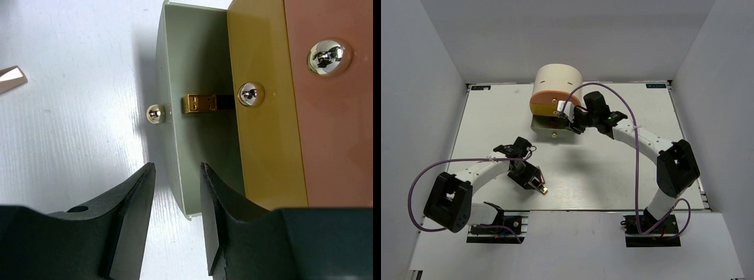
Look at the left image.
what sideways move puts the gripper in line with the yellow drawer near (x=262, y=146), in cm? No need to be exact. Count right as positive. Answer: 7
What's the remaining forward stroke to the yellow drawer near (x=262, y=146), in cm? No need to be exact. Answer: 4
